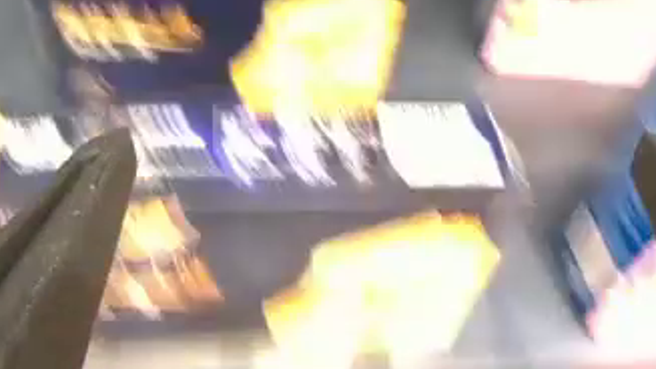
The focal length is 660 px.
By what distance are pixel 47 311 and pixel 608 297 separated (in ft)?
0.82

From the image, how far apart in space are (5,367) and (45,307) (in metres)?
0.01

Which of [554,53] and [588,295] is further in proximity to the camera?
[554,53]

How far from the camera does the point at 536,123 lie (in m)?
0.36

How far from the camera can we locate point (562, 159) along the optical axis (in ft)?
1.15

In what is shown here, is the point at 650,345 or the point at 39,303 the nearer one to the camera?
the point at 39,303

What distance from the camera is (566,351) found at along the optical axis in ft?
0.94

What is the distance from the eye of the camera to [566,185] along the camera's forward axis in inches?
13.42

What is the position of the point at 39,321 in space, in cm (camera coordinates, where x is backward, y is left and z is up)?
(-8.1, 3.5, -1.7)

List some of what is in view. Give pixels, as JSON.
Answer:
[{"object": "cracker boxes", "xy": [233, 149]}]

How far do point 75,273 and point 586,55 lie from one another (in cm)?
35.5

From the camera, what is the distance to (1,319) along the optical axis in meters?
0.08

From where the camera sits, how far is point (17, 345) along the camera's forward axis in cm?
7.6

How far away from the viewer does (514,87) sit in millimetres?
380

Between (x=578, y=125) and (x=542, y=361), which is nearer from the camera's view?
(x=542, y=361)

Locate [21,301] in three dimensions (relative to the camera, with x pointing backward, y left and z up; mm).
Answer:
(-80, 37, -14)

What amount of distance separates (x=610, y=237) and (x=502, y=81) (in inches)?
5.30

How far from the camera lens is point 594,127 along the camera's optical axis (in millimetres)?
367
